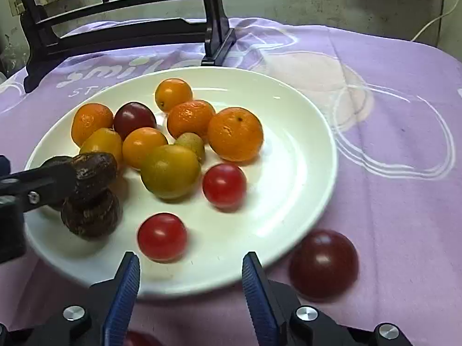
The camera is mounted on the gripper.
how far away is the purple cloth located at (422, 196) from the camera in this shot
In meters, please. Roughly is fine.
Roughly 0.17 meters.
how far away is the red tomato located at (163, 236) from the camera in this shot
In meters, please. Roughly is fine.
Roughly 0.16 meters.
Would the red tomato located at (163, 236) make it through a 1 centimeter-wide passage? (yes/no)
no
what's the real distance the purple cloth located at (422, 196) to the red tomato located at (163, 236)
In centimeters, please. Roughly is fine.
About 20 centimeters apart.
